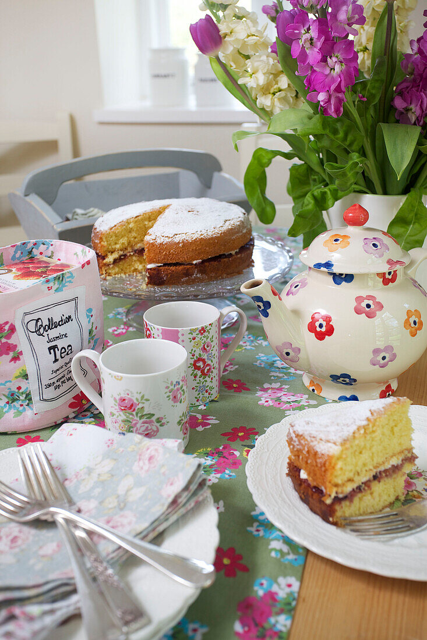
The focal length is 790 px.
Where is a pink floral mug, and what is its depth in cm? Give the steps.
Position in the image: (140, 388)
Endpoints: (78, 352), (188, 416)
Apparent size = √((188 - 78)² + (416 - 352)²) = 127 px
Physical size ≈ 11.3 cm
Distance from the camera = focal length · physical size / apparent size = 790 · 11.3 / 127 = 70.3 cm
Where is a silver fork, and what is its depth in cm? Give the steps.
Position in the image: (99, 565)
Endpoints: (24, 449), (138, 628)
Apparent size = √((138 - 24)² + (628 - 449)²) = 212 px
Physical size ≈ 15.2 cm
Distance from the camera = focal length · physical size / apparent size = 790 · 15.2 / 212 = 56.6 cm
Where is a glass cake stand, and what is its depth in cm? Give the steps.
Position in the image: (206, 291)
Endpoints: (106, 295), (293, 260)
Apparent size = √((293 - 106)² + (295 - 260)²) = 190 px
Physical size ≈ 23.9 cm
Distance from the camera = focal length · physical size / apparent size = 790 · 23.9 / 190 = 99.4 cm
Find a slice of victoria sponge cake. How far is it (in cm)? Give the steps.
Position in the image: (351, 458)
Endpoints: (297, 492), (409, 420)
Apparent size = √((409 - 297)² + (492 - 420)²) = 133 px
Physical size ≈ 10.6 cm
Distance from the camera = focal length · physical size / apparent size = 790 · 10.6 / 133 = 63.0 cm
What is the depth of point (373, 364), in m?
0.758
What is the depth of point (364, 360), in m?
0.756
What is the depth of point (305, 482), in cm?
63.1
